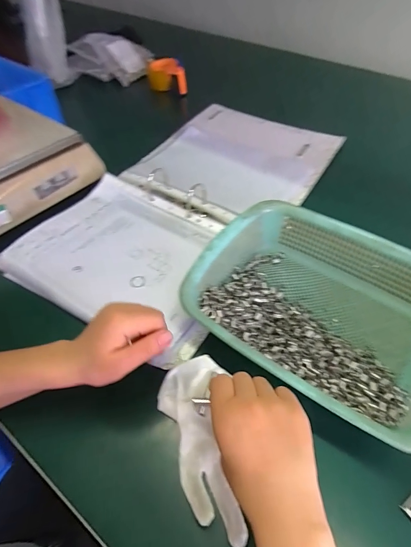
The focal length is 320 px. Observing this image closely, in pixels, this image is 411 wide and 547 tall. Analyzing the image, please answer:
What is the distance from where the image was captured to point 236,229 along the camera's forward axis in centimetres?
41.9

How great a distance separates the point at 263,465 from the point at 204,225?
359 mm

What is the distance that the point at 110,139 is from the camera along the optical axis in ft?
2.930

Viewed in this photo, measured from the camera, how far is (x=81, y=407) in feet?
1.198

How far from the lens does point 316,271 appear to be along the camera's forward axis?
1.485 ft

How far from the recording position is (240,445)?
233mm

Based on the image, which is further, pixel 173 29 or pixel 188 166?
pixel 173 29

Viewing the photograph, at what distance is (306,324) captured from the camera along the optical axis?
38.8 centimetres

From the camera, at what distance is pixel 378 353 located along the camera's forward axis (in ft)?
1.246

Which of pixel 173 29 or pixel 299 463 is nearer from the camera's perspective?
pixel 299 463

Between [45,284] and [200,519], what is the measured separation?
0.340 m

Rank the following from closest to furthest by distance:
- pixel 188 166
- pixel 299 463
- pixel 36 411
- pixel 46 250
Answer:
1. pixel 299 463
2. pixel 36 411
3. pixel 46 250
4. pixel 188 166

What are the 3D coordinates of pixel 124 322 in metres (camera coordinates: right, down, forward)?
(-0.075, 0.046, 0.303)

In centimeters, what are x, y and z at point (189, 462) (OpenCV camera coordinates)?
(-1.4, 18.6, 31.1)

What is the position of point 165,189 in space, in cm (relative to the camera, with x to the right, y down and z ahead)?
(-6.9, -14.8, 56.6)

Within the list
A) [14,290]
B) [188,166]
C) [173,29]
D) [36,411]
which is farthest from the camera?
[173,29]

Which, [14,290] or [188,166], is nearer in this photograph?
[14,290]

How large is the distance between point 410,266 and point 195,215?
0.314m

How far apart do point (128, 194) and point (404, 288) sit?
0.446 m

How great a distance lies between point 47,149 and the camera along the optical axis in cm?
50.1

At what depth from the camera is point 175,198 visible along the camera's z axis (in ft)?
1.820

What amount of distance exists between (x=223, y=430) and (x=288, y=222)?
304 millimetres

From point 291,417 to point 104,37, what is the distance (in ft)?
3.279
